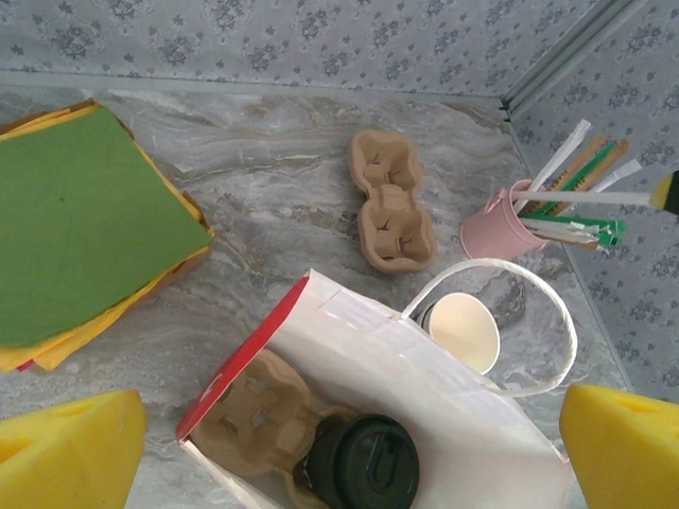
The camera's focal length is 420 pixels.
[request] Suppose the black-lidded cup at (371, 461) stays put and the brown pulp cup carrier at (260, 414) is blown away from it. Would the brown pulp cup carrier at (260, 414) drift to the right in the photo?
[reply] no
[request] Held up as a printed transparency and seen from its reverse side, which side of the brown pulp cup carrier at (260, 414) would the black-lidded cup at (371, 461) be on, right or left?
[reply] left
